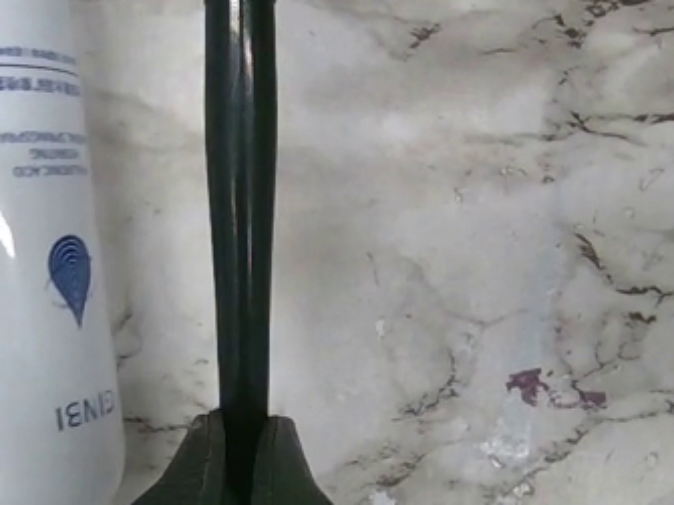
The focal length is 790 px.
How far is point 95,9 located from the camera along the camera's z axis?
0.178 meters

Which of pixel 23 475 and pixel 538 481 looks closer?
pixel 23 475

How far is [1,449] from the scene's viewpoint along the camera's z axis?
140 millimetres

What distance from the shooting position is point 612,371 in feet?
0.643

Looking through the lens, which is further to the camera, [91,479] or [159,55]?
[159,55]

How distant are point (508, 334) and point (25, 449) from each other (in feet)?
0.371

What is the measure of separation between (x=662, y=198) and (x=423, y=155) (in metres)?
0.059

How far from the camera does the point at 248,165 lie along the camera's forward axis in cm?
13.0

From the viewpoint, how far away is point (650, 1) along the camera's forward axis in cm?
19.2

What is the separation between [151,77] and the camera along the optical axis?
0.591 ft

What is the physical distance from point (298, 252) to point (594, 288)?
72 millimetres

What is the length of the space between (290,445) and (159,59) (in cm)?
9.8

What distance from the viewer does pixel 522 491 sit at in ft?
0.640

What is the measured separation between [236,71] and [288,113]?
5.6 cm

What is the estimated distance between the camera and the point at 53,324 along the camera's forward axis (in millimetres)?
144

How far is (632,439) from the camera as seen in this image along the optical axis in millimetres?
198

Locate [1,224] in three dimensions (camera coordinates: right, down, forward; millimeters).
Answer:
(-60, -5, 139)

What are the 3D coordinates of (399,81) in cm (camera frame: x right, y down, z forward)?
(1.4, -3.9, 18.6)

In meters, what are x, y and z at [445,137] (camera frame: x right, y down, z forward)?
(0.025, -0.026, 0.188)

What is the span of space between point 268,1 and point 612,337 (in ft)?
0.390

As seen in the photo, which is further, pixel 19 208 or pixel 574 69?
pixel 574 69
